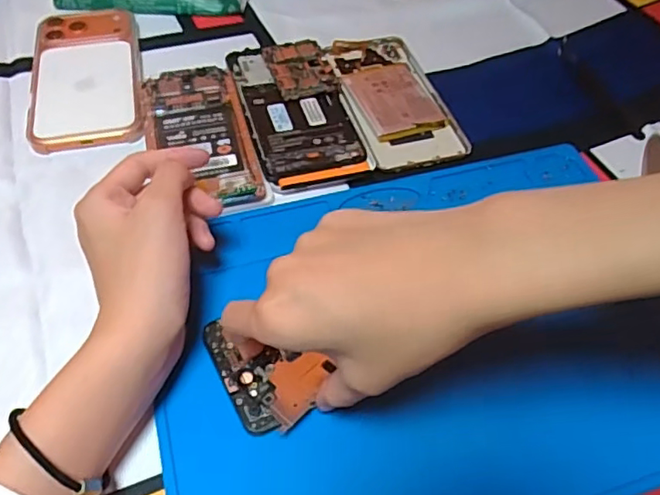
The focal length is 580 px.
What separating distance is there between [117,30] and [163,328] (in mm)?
326

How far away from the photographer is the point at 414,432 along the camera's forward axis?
0.297 metres

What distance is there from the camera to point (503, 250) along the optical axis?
19.9 centimetres

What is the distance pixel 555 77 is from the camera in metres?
0.473

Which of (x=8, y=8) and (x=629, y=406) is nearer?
(x=629, y=406)

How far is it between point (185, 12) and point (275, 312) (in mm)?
392

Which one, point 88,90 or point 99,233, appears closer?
point 99,233

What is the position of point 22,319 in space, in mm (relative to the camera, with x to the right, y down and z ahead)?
(-176, 41, 330)

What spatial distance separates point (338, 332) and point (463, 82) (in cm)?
31.6

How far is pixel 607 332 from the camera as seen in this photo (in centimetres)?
33.3

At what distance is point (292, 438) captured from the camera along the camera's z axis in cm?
29.5

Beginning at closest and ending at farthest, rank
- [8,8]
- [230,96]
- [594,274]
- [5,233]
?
[594,274], [5,233], [230,96], [8,8]

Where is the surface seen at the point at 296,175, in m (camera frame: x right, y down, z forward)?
(-0.023, -0.049, 0.392)

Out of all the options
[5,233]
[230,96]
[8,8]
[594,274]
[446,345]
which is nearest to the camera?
[594,274]

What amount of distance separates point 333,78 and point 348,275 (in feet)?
0.872

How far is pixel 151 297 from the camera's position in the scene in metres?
0.271

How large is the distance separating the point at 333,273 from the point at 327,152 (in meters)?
0.187

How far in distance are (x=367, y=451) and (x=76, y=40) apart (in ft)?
1.332

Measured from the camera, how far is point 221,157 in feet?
1.294

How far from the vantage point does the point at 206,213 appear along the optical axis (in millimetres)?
320

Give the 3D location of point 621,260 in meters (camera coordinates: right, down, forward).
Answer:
(0.096, 0.004, 0.189)

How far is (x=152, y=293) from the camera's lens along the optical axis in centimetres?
27.2

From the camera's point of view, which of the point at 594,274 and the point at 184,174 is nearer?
the point at 594,274
